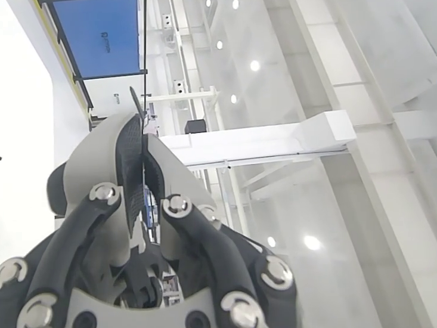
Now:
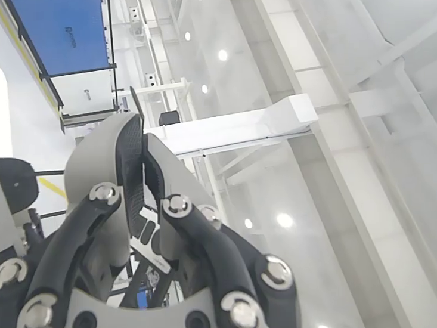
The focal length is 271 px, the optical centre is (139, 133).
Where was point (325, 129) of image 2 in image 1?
[363, 149]
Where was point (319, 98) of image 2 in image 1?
[358, 115]
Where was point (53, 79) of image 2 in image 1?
[85, 82]
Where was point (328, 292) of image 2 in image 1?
[356, 321]
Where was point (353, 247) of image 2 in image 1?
[387, 277]
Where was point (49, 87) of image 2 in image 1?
[81, 89]
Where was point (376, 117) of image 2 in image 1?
[423, 140]
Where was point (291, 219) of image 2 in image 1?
[319, 242]
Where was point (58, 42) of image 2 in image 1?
[94, 46]
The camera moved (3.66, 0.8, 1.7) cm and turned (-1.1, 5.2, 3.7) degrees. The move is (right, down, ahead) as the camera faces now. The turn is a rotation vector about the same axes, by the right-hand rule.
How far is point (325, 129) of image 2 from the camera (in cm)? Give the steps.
Same point in image 1: (363, 149)
Lens distortion: small
With the camera's turn undone = (363, 149) rotated by (1.1, -5.2, -3.7) degrees = (325, 130)
Shift in y = 130 - 129 = 1 px, too small to triangulate
Depth by eye: about 274.1 cm
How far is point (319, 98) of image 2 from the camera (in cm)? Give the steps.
Same point in image 1: (358, 115)
Lens distortion: small
With the camera's turn undone = (358, 115) rotated by (1.1, -5.2, -3.7) degrees = (319, 99)
Shift in y = 99 - 98 = 1 px, too small to triangulate
Depth by eye: about 284.7 cm
